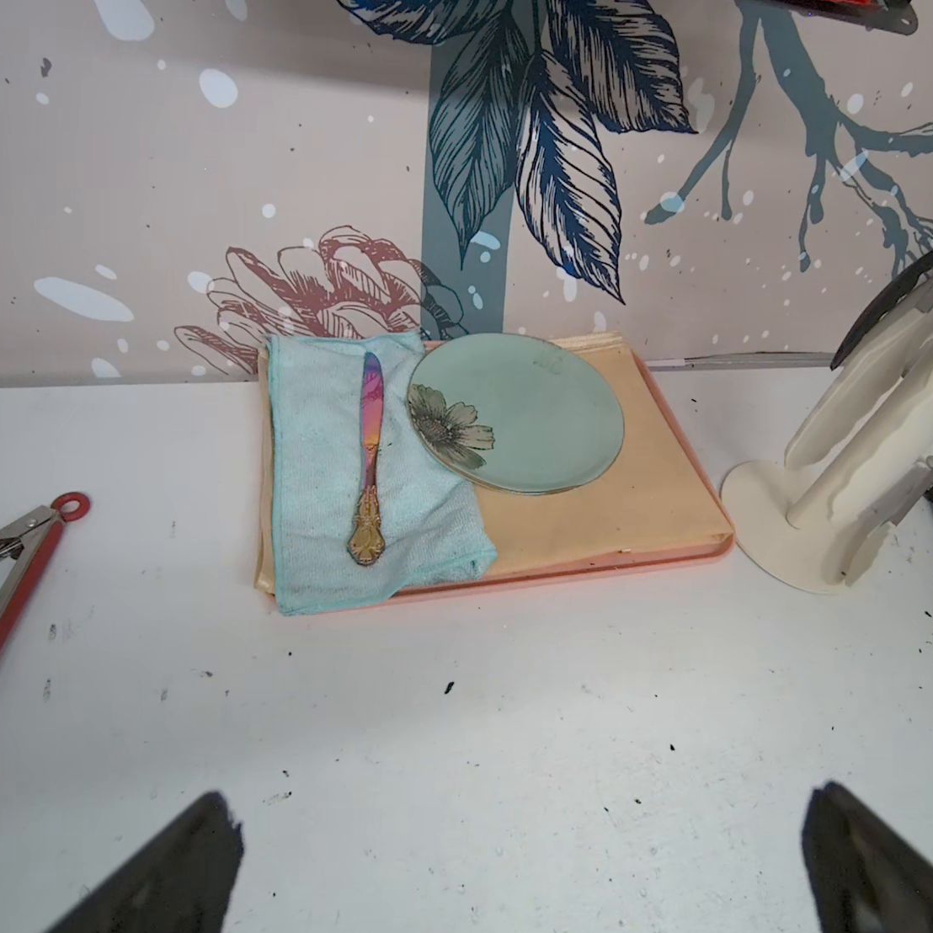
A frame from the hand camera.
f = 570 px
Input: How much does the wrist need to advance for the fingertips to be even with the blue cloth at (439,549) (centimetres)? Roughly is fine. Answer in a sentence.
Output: The axial distance from the jaws to the blue cloth at (439,549) is 27 centimetres.
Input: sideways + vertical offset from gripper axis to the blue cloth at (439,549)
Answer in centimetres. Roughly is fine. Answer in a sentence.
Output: Aligning the claw with the blue cloth at (439,549) in the end effector's frame takes 5 centimetres to the left and 12 centimetres down.
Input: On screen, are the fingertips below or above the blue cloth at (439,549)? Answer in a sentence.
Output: In the picture, the fingertips are below the blue cloth at (439,549).
